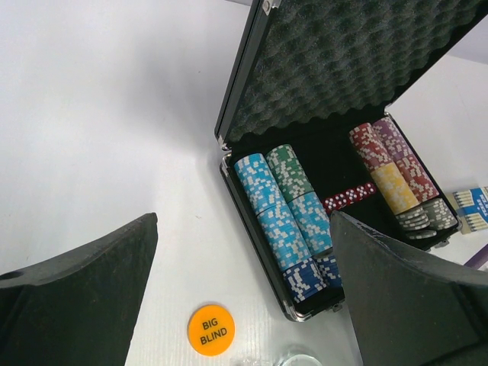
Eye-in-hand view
Laterally, the orange BIG BLIND button lies away from the gripper tips by 3.6 cm to the left.
